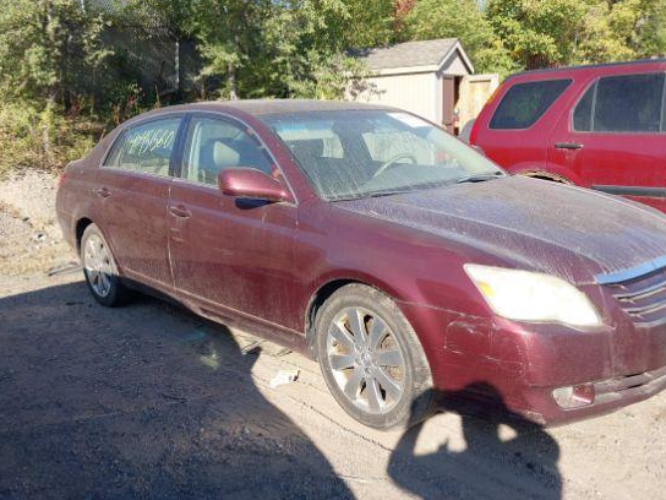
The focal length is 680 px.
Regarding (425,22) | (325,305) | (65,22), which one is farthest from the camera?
(425,22)

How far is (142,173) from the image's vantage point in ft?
16.8

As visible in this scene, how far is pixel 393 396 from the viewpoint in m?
3.38

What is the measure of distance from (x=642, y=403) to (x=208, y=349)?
2.81 m

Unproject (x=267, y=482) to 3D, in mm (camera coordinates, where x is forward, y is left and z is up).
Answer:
(3117, 305, -1079)

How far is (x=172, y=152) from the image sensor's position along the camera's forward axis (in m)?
4.85

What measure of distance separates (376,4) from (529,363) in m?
18.2

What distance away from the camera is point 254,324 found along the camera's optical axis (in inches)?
163

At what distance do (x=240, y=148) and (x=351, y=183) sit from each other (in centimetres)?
82

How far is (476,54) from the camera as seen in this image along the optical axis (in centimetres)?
2282

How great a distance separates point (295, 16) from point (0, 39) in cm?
677

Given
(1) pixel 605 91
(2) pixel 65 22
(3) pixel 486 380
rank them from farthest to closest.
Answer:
1. (2) pixel 65 22
2. (1) pixel 605 91
3. (3) pixel 486 380

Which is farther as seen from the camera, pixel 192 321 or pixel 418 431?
pixel 192 321

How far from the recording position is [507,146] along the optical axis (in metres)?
7.05

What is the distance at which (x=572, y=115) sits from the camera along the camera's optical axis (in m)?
6.73

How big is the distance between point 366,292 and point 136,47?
14879 millimetres

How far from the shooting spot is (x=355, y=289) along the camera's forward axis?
3.46 meters

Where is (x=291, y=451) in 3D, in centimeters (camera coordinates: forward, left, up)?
(338, 21, -102)

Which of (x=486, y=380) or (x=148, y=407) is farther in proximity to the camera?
(x=148, y=407)

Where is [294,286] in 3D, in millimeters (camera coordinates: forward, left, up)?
(3776, 216, -203)

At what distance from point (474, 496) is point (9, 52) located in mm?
11035

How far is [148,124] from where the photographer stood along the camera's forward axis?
17.4 feet

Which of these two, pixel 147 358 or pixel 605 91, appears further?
pixel 605 91
